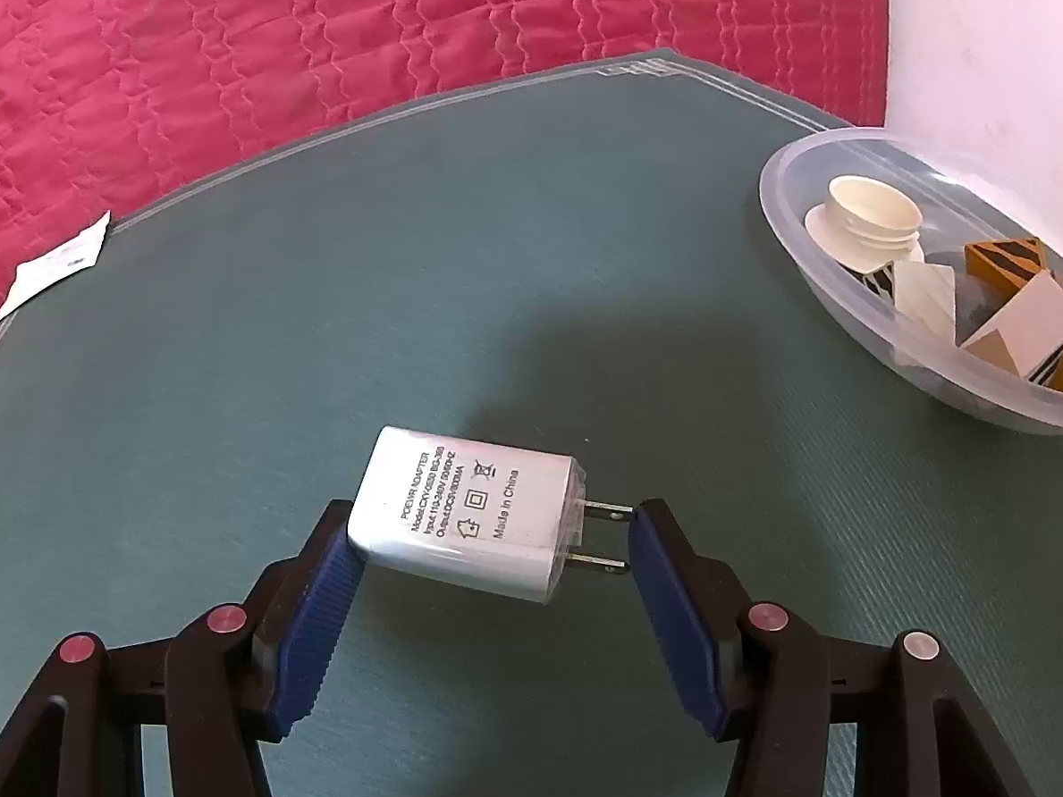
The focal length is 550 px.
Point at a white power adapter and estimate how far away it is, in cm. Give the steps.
Location: (485, 517)
Edge pixels: (454, 582), (482, 442)
Apparent span = sqrt((482 - 454)^2 + (582 - 442)^2) = 143 px
Real span ≈ 2.9 cm
Distance = focal length * real span / apparent span = 550 * 2.9 / 143 = 11.2 cm
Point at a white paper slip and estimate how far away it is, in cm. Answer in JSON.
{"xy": [73, 255], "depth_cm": 41.2}
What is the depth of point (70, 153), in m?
0.426
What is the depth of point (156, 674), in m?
0.064
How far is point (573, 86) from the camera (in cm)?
46.1
